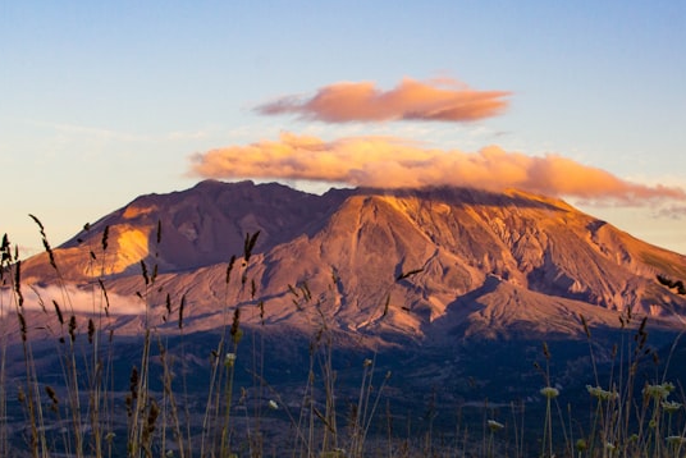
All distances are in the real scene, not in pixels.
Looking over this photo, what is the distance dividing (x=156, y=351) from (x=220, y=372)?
0.45 m

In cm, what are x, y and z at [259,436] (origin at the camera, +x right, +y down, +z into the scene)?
(-47, 117, 539)

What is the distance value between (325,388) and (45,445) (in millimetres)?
2123

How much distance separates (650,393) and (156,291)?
2.27 m

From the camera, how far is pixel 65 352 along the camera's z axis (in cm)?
417

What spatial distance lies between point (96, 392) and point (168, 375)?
31 cm

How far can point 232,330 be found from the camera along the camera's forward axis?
3289 mm

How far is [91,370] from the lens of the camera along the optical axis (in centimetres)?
346

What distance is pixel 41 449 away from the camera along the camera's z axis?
3.36 m

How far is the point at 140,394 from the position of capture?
3099mm

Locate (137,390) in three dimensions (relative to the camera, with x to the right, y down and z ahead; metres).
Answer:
(-0.67, 0.53, 3.14)

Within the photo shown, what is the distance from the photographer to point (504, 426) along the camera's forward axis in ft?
18.9

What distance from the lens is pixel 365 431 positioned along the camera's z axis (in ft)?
17.2

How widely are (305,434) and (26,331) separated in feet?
10.3

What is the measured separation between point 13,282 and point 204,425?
1.60 metres

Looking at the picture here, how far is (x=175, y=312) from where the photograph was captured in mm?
4686

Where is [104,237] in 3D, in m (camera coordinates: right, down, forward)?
(-0.88, 0.03, 3.61)

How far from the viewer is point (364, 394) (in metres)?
5.51
